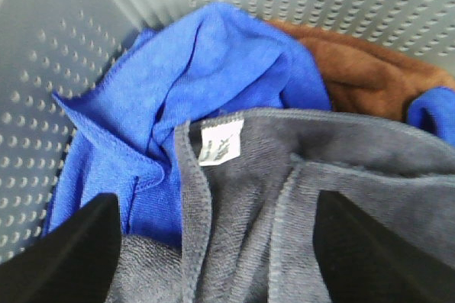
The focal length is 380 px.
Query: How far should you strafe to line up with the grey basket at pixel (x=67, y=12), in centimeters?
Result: left 7.2 cm
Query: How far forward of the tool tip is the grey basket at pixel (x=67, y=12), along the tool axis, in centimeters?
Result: 9.2 cm
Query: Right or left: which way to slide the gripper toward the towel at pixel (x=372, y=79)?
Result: right
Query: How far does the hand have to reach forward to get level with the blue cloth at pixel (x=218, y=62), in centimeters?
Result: 12.6 cm
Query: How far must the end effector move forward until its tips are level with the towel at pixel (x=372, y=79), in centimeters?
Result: 13.4 cm
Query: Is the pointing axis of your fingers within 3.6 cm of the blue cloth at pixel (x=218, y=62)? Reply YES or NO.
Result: YES
